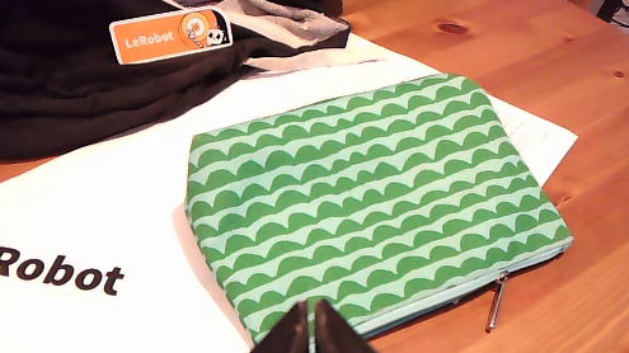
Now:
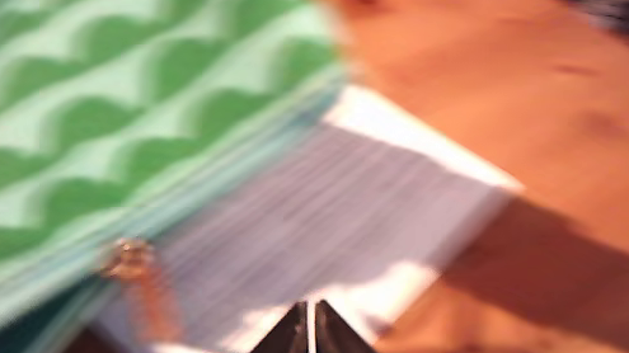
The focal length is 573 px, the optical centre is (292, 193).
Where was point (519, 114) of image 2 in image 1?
[586, 107]
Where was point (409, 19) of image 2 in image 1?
[492, 42]
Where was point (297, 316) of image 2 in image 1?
on the gripper
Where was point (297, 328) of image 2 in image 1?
on the gripper
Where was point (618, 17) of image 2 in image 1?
out of view
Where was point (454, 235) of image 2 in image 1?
[553, 187]
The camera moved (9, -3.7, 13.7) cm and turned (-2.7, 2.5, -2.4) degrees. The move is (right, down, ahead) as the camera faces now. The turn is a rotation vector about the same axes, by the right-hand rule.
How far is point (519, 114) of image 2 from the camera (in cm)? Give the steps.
In image 1: (586, 107)
Lens distortion: small
Without the rotation = (586, 107) rotated by (2.7, -2.5, 2.4) degrees = (561, 93)
Parallax in x = 561 - 519 = 42 px
Pixels from centre = 561 - 292 = 269 px
Depth = (focal length * move right - pixels from centre * move ahead) / parallax = (573 * 9 - 269 * 13.7) / 42 = (5157 - 3685.3) / 42 = 1471.7 / 42 = 35.0 cm
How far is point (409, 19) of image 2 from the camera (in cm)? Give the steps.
In image 1: (492, 42)
Lens distortion: small
Without the rotation = (492, 42) rotated by (2.7, -2.5, 2.4) degrees = (473, 23)
Parallax in x = 473 - 409 = 64 px
Pixels from centre = 473 - 292 = 181 px
Depth = (focal length * move right - pixels from centre * move ahead) / parallax = (573 * 9 - 181 * 13.7) / 64 = (5157 - 2479.7) / 64 = 2677.3 / 64 = 41.8 cm
